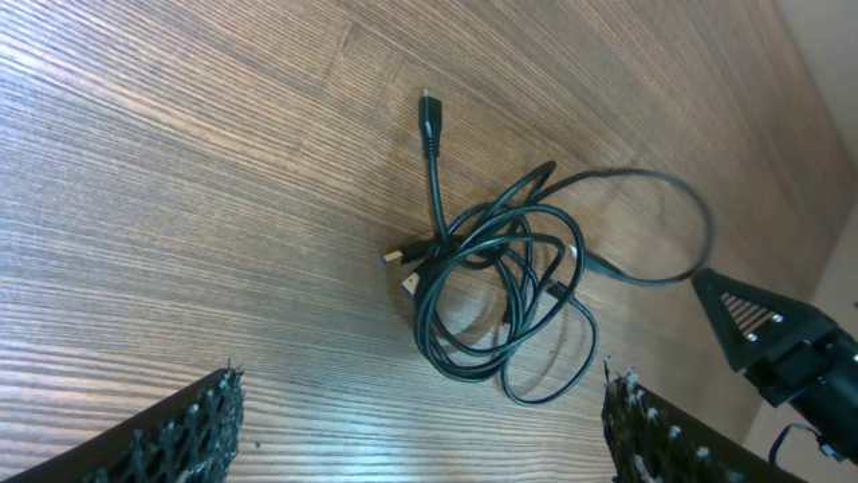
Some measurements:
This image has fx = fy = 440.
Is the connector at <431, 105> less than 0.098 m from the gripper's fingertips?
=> no
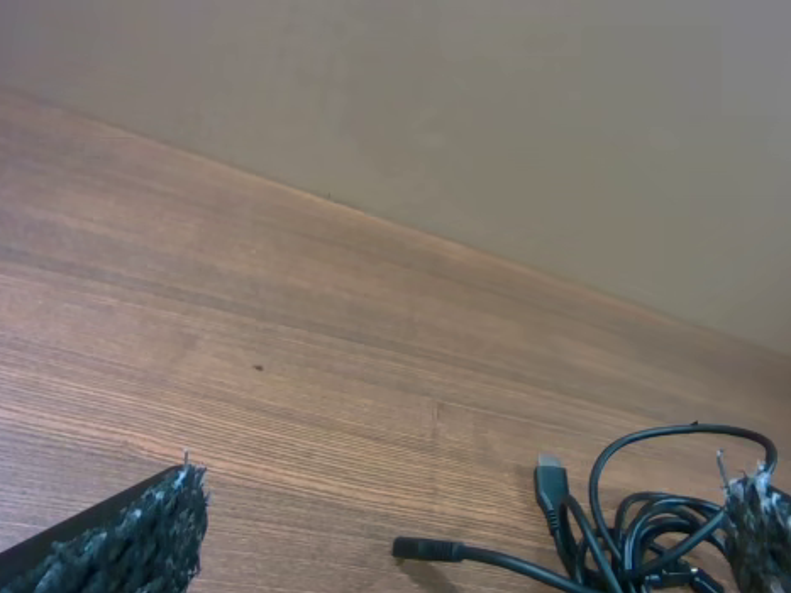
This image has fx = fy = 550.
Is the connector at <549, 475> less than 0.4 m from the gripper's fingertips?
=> yes
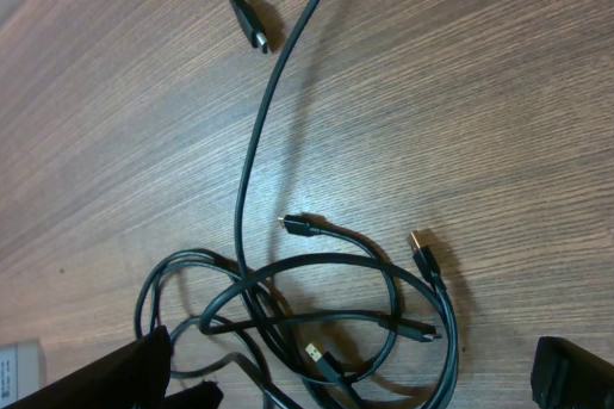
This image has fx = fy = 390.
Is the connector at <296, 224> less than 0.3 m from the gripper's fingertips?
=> yes
